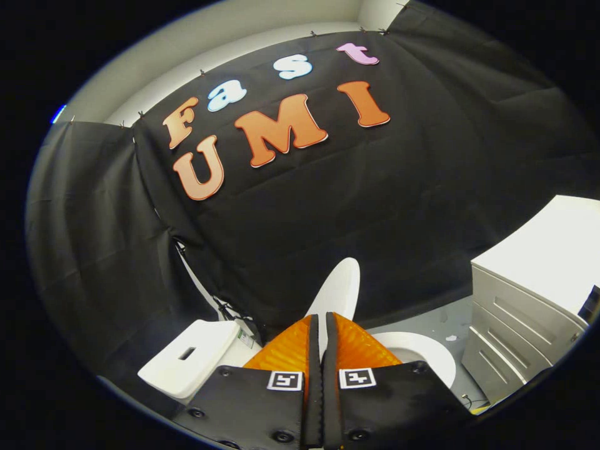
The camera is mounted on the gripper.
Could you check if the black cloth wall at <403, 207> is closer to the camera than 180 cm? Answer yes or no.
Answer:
yes
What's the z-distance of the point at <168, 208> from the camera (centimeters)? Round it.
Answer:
107
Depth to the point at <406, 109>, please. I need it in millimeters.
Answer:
709
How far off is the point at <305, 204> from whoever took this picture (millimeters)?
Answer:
898
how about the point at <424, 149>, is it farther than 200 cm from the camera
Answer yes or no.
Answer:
no
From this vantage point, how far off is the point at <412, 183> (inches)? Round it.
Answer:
31
